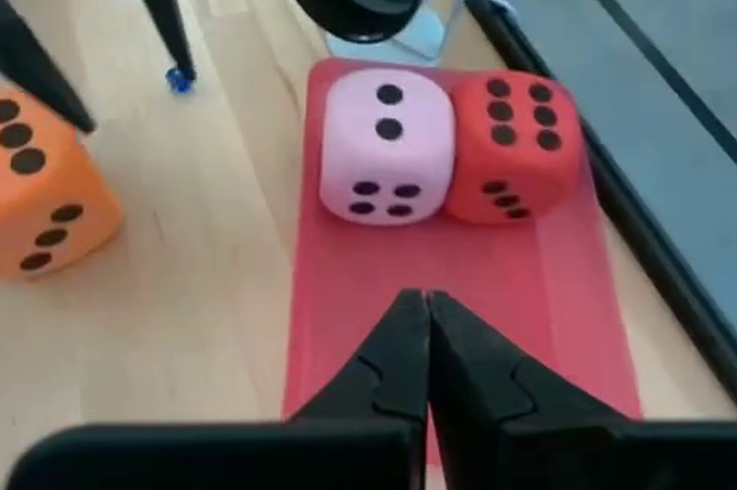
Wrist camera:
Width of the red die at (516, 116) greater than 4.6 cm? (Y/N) Y
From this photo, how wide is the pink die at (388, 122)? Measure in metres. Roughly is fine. 0.08 m
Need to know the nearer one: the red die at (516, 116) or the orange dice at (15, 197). The orange dice
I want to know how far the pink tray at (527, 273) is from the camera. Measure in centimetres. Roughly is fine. 37 cm
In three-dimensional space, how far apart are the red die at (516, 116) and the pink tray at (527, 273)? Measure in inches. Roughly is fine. 4 in
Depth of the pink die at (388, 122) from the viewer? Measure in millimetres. 312 mm
